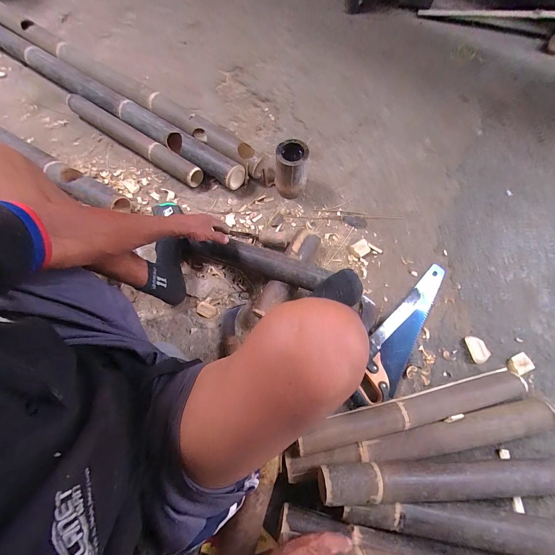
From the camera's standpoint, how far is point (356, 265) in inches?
30.30

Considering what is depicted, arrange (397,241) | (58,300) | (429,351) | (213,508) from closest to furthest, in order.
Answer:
(213,508) < (58,300) < (429,351) < (397,241)

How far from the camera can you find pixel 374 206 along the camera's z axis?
2.722 feet

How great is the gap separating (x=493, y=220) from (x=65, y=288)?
1.090 meters

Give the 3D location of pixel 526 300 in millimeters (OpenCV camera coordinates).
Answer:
(699, 66, 729)

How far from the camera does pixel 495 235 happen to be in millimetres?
793

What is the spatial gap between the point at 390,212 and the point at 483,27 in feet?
3.368

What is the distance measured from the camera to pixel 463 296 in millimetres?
737

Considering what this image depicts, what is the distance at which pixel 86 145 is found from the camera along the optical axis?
91.1cm

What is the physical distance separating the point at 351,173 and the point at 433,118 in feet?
1.020

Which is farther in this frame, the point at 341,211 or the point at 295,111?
the point at 295,111

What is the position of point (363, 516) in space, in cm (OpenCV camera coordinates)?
(16.6, 46.2, 50.0)

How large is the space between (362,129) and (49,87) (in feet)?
3.964

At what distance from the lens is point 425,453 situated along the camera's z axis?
53.8cm

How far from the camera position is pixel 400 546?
0.493 meters

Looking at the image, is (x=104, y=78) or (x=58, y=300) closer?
(x=58, y=300)

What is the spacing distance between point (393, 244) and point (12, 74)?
1.602 m

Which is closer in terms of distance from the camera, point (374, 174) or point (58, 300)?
point (58, 300)

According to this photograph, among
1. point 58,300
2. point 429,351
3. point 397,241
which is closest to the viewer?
point 58,300

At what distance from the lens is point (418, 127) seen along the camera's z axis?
0.830 meters

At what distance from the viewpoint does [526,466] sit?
52.7 centimetres

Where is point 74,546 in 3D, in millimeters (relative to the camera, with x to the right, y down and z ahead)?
(-123, 164, 158)

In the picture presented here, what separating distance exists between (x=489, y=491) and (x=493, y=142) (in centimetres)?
98.2
